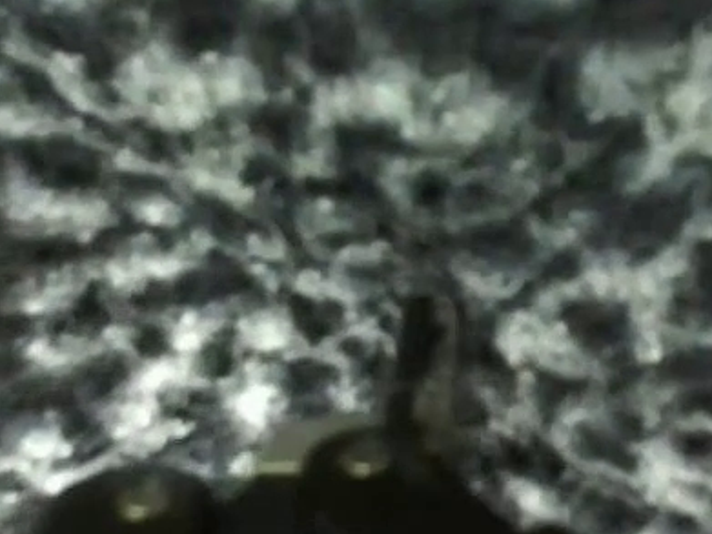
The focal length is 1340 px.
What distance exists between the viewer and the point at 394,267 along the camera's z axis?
0.486 feet

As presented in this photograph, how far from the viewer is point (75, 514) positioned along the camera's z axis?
0.373 feet

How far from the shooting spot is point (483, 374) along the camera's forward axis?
144mm

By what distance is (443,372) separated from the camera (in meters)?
0.14
